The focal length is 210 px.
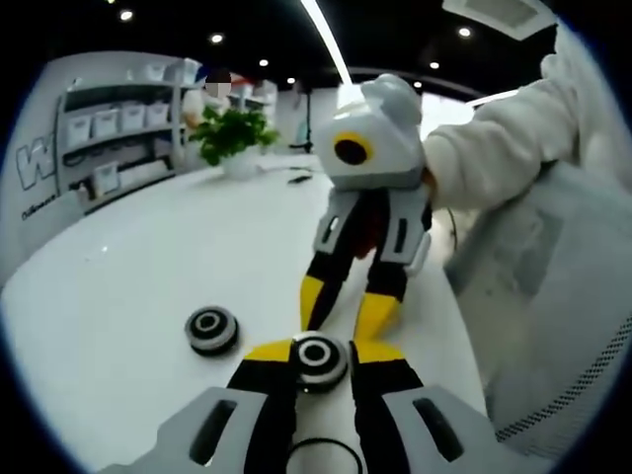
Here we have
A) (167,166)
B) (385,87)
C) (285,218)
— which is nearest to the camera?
(385,87)

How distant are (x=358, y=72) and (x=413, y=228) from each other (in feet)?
17.03

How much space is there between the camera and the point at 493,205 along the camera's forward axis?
0.612ft

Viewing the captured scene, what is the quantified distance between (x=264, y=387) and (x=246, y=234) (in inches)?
10.76

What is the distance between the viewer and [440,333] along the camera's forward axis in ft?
0.49

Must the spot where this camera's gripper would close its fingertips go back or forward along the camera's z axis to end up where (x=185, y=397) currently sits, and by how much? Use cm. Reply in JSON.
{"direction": "back", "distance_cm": 2.6}

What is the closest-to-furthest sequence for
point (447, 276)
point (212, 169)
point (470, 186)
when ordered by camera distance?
point (470, 186) < point (447, 276) < point (212, 169)

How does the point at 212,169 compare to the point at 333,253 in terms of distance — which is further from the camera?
the point at 212,169

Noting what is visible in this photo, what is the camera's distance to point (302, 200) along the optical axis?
470 millimetres

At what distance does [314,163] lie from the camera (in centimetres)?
112.0

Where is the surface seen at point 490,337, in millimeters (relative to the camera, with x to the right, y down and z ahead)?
(177, 99, 149)

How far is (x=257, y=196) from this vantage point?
50.8 centimetres

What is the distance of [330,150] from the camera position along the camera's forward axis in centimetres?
13.3

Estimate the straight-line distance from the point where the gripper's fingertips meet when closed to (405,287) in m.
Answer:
0.06

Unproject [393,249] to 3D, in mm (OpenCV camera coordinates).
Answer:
(48, 4, 133)

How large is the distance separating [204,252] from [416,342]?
0.27 metres

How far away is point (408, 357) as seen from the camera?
0.430 feet

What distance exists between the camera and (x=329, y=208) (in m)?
0.18

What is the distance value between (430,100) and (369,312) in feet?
19.22

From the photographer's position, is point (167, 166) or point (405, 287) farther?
point (167, 166)

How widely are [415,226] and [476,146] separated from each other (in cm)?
15.0

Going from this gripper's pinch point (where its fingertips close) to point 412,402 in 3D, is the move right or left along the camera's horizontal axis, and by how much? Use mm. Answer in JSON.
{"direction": "right", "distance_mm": 26}

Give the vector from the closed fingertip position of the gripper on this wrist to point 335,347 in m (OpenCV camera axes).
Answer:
(0.006, 0.008, 0.007)

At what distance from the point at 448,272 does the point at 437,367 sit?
16.3 centimetres

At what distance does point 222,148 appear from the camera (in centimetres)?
65.3

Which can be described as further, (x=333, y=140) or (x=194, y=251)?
(x=194, y=251)

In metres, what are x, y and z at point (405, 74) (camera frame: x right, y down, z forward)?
(1.841, -3.659, 3.209)
